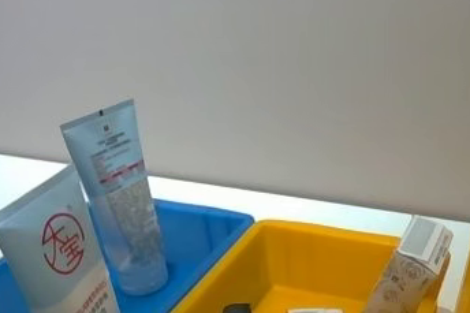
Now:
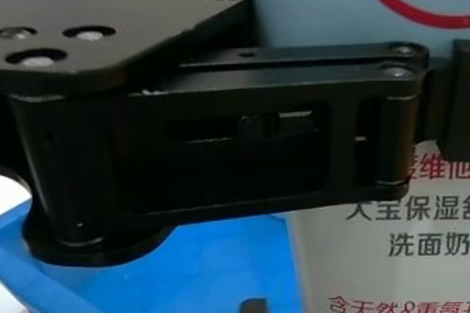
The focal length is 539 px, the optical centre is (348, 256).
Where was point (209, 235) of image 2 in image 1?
out of view
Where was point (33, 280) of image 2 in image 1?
out of view
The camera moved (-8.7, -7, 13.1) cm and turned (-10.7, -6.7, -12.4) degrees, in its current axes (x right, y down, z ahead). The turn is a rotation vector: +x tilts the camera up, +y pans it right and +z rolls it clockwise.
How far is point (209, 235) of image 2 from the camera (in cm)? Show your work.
Match in image 1: out of view, so can't triangulate
Depth ≈ 37.6 cm
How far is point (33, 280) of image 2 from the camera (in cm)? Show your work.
Match in image 1: out of view, so can't triangulate
Depth ≈ 25.2 cm
